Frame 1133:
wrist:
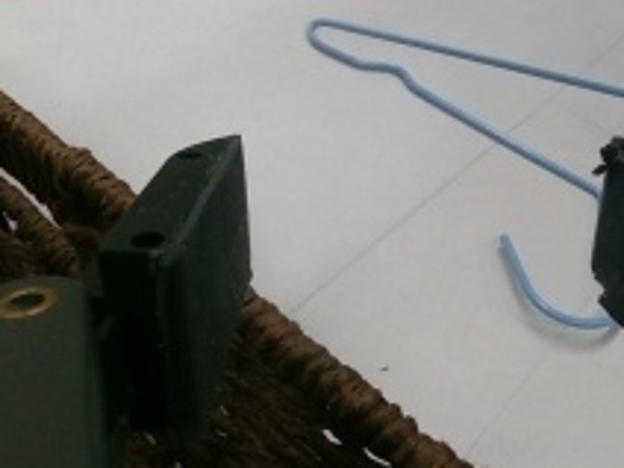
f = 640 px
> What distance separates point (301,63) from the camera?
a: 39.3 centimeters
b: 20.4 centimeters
a: 39.3 centimeters
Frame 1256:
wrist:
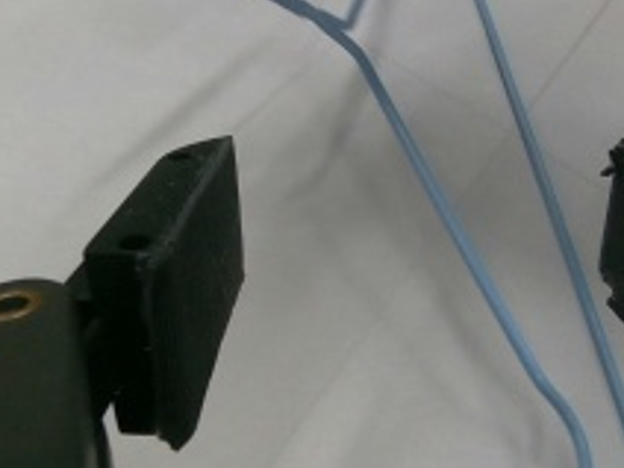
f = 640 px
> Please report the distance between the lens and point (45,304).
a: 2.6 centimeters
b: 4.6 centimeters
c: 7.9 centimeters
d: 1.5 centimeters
c: 7.9 centimeters
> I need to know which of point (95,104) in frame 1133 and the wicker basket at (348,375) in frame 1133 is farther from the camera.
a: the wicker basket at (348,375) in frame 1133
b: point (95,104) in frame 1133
b: point (95,104) in frame 1133
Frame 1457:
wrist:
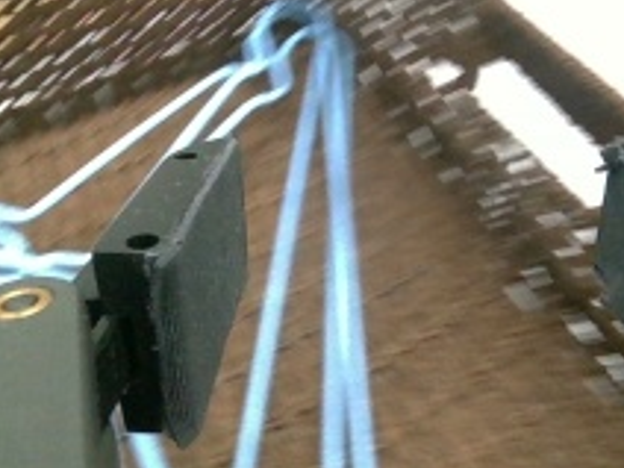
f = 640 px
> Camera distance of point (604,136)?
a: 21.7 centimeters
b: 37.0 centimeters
a: 21.7 centimeters
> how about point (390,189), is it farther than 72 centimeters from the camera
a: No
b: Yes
a: No
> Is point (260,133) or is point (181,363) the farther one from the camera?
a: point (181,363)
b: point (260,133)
b: point (260,133)
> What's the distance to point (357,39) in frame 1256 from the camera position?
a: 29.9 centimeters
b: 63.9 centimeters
a: 29.9 centimeters
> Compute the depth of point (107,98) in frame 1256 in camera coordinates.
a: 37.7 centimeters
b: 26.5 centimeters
b: 26.5 centimeters
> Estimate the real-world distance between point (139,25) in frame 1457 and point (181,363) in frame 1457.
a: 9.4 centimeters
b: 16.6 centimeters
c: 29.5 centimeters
c: 29.5 centimeters
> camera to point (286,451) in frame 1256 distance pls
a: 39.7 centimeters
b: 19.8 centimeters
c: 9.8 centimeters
b: 19.8 centimeters
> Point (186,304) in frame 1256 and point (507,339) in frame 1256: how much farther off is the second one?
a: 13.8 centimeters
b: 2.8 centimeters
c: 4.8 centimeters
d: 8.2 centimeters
a: 13.8 centimeters
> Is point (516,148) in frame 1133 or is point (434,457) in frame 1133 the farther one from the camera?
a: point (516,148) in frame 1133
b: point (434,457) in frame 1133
a: point (516,148) in frame 1133
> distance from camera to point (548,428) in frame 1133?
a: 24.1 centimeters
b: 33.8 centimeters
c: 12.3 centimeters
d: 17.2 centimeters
a: 24.1 centimeters
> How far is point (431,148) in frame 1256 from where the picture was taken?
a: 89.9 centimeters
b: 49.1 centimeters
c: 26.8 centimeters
c: 26.8 centimeters
